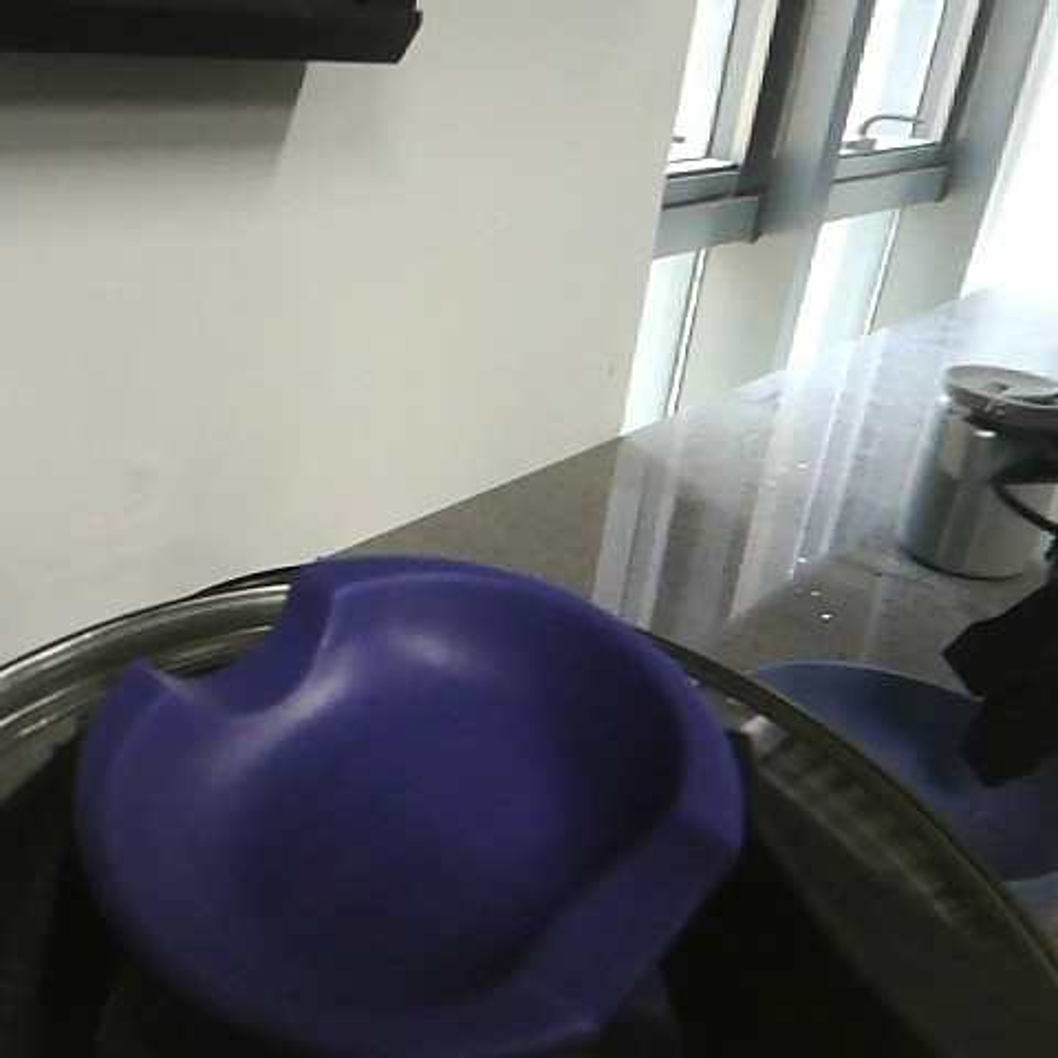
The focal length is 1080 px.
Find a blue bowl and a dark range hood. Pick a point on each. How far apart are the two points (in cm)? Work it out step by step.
Blue bowl: at (428, 827), depth ≈ 10.5 cm
Dark range hood: at (349, 31), depth ≈ 46.4 cm
Gap in the image plane ≈ 22.7 cm
Depth gap = 46.4 − 10.5 = 35.9 cm
Total distance = √(gap in the image plane² + depth gap²) = √(22.7² + 35.9²) = 42.5 cm
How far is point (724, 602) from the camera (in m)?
0.671
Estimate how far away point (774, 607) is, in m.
0.673
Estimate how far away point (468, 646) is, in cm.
11.8
